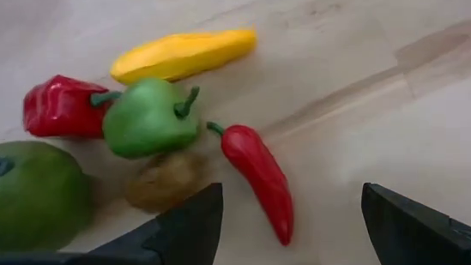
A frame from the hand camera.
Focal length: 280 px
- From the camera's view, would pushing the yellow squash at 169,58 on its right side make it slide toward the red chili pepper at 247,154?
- No.
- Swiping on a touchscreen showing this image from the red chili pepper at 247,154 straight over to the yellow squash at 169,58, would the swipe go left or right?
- Left.
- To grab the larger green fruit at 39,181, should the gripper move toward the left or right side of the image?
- Left.
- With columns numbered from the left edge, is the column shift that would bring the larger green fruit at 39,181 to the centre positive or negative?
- Positive.
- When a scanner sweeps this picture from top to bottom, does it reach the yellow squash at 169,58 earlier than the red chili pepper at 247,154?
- Yes.
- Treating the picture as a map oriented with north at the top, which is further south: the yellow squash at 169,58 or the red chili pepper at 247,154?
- The red chili pepper.
